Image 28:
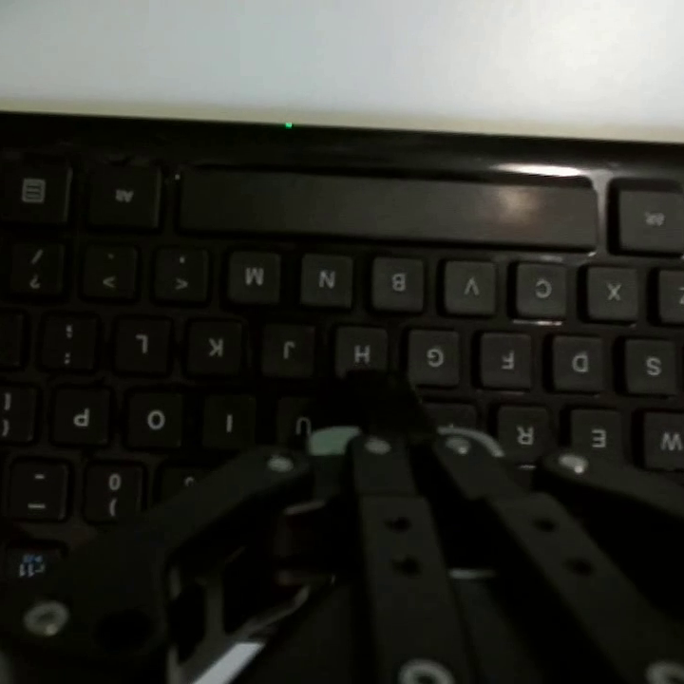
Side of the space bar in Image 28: left.
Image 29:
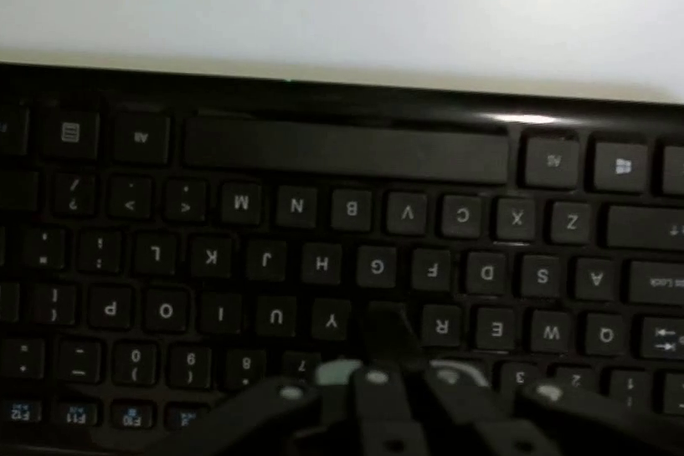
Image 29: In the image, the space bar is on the left.
